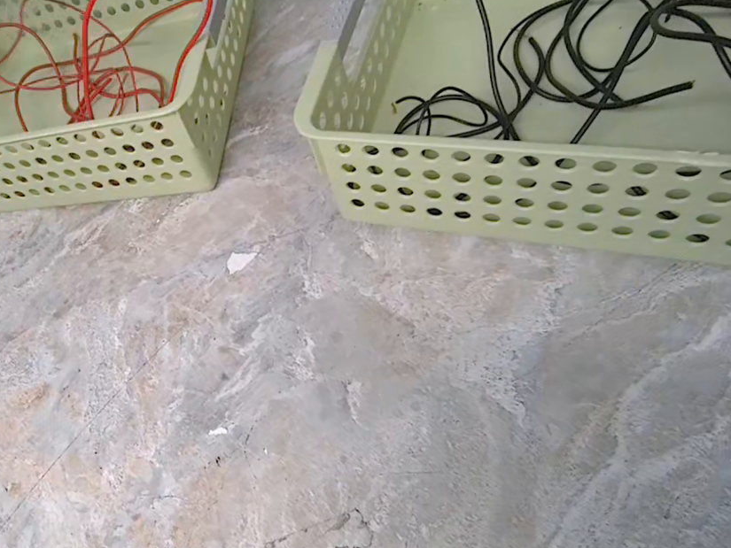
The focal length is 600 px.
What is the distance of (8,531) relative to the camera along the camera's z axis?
316mm

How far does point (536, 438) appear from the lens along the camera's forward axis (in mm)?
318

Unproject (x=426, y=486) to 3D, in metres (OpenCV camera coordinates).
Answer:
(0.028, 0.100, 0.310)

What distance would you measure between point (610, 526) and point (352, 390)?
0.129m

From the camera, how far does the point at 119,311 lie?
391mm

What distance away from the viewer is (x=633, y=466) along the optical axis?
0.308m

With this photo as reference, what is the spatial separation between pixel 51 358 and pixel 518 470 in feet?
0.973

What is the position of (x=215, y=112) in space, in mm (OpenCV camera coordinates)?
(-108, -108, 427)

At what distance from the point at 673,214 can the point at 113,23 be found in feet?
1.540

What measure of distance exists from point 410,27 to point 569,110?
0.130 m

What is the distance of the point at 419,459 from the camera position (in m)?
0.318

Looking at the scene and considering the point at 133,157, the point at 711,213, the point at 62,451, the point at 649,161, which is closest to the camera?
the point at 649,161

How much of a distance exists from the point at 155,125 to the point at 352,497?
0.244 meters

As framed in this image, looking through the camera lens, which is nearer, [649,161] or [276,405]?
[649,161]

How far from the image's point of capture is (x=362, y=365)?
1.142 feet

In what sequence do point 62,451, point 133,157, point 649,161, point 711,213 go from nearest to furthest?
1. point 649,161
2. point 711,213
3. point 62,451
4. point 133,157

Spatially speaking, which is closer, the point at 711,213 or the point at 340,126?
the point at 711,213

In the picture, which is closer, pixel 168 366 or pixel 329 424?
pixel 329 424

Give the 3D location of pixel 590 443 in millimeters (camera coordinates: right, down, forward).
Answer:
(100, 77, 315)

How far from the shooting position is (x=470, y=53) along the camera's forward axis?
451 millimetres

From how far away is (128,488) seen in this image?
0.324m

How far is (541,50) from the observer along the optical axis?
438mm

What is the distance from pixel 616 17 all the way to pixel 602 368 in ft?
0.735
